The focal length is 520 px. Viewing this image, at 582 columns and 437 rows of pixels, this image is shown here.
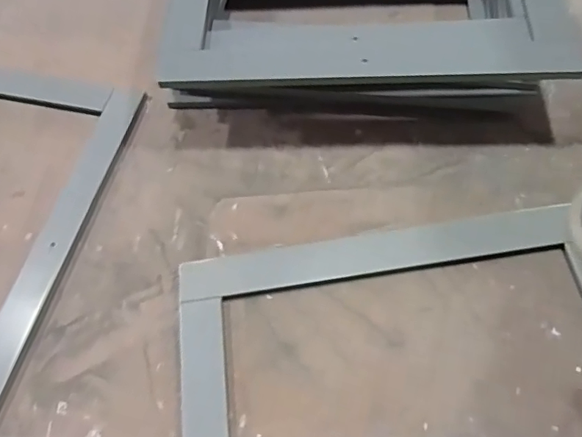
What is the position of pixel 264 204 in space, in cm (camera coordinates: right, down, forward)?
(-2.8, -1.7, 55.1)

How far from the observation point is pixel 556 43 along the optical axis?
0.48 metres

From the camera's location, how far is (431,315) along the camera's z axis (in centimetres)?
49.5

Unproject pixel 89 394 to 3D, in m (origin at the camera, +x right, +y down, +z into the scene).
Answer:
(-0.181, 0.155, 0.497)

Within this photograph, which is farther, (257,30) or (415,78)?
(257,30)

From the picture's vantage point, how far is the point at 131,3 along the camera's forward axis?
0.69 meters

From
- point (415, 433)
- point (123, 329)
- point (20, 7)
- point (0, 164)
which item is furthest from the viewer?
point (20, 7)

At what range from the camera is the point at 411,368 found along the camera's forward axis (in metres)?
0.48

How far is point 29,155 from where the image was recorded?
59.2 centimetres

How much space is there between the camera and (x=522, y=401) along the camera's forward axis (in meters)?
0.46

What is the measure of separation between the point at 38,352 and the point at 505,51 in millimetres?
530

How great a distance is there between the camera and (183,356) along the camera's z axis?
492 mm

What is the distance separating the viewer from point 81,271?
1.767ft

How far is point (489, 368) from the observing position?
47.4 centimetres

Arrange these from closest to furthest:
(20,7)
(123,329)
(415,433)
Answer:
(415,433) < (123,329) < (20,7)

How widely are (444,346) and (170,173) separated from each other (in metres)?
0.33

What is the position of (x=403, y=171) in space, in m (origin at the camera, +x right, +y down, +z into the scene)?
(0.122, -0.053, 0.554)

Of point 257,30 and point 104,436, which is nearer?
point 104,436

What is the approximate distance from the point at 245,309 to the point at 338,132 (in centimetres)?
21.7

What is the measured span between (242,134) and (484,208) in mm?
271

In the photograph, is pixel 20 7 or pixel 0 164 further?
pixel 20 7

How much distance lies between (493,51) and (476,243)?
0.619ft

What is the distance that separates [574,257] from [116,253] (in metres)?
0.45
